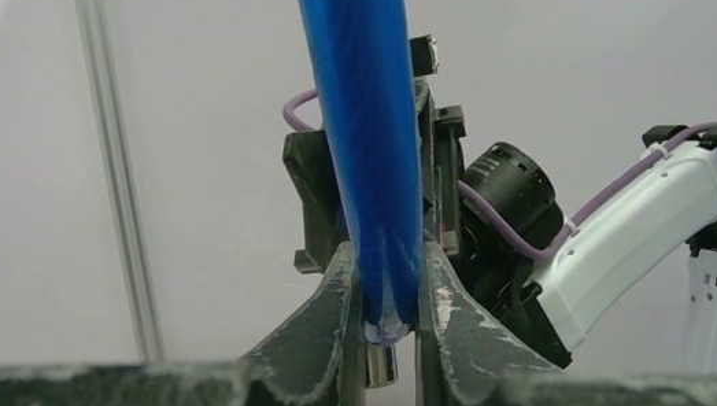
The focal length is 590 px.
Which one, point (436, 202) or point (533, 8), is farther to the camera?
point (533, 8)

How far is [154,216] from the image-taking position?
963 mm

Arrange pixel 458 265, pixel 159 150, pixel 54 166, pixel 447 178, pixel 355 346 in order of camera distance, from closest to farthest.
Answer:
pixel 355 346 → pixel 447 178 → pixel 458 265 → pixel 54 166 → pixel 159 150

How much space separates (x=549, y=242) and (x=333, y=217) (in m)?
0.198

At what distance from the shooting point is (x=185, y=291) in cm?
97.1

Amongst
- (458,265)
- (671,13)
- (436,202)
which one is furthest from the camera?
(671,13)

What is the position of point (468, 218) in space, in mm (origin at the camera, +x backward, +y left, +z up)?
(-366, -69, -10)

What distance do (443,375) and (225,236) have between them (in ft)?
2.905

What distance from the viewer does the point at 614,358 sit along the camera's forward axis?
771 mm

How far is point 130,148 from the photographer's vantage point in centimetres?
95.4

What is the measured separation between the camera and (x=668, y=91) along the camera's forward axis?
69.6 cm

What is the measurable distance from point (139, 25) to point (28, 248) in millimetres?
358

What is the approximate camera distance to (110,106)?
94.0cm

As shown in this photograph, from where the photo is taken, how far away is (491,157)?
38.0 cm

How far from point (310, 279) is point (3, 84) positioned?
49.0 cm

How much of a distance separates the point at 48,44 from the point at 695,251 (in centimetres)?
87.2

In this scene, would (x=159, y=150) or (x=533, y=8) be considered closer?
(x=533, y=8)

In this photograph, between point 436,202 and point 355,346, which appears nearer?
point 355,346

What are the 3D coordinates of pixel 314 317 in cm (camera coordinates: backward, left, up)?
(-9.7, 0.7, -1.8)

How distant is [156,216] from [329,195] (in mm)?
791

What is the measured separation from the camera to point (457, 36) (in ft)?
2.500

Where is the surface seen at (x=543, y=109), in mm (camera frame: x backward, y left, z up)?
(-745, -239, 121)

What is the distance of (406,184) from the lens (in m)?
0.098
